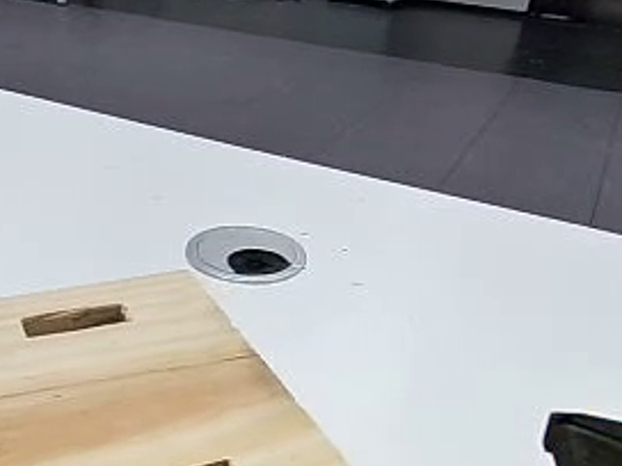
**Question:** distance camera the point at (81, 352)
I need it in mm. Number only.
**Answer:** 206

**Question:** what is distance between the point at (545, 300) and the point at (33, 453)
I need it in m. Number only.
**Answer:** 0.238

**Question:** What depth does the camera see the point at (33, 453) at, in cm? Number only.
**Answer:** 16.5

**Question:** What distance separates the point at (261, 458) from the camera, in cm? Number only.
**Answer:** 17.5

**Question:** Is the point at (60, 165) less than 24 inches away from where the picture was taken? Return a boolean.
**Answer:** true

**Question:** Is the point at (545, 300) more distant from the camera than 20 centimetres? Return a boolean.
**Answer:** true

